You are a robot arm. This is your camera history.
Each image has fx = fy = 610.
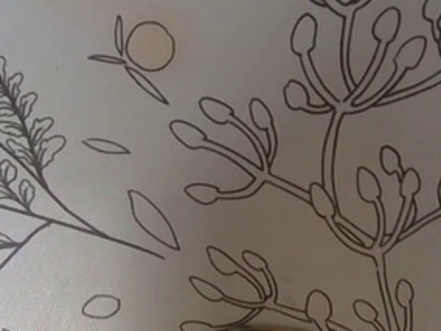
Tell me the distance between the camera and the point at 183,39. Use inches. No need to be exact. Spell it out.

three inches

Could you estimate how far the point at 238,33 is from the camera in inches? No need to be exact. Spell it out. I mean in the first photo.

three inches

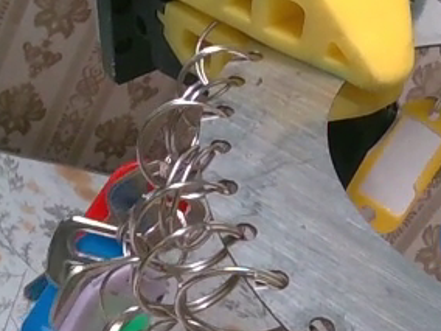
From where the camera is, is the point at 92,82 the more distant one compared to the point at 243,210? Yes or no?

yes

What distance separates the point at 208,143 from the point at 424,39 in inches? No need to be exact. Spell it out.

three inches

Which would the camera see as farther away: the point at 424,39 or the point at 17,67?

the point at 17,67

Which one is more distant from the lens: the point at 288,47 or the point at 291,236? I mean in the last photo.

the point at 288,47

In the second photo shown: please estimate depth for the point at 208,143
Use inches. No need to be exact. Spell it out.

five inches

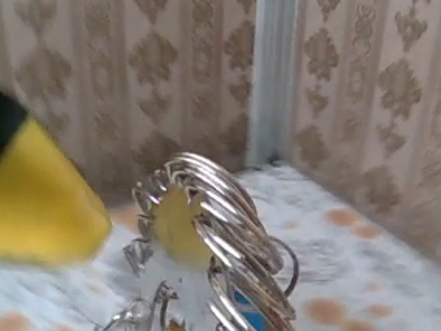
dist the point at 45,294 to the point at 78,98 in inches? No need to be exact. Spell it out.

ten inches

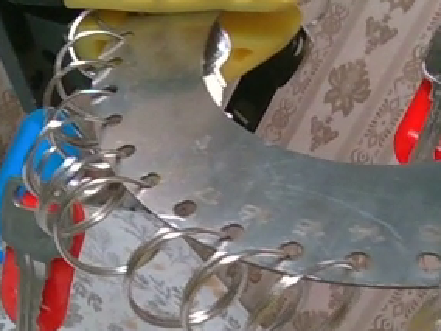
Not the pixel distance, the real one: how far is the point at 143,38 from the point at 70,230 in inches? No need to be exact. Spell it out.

two inches

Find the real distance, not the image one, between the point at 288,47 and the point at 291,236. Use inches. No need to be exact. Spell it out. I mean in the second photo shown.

two inches

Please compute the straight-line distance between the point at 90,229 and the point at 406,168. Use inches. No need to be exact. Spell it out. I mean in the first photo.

two inches

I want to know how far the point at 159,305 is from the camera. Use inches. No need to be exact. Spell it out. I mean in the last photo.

twenty-six inches

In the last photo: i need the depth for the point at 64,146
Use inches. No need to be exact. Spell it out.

six inches

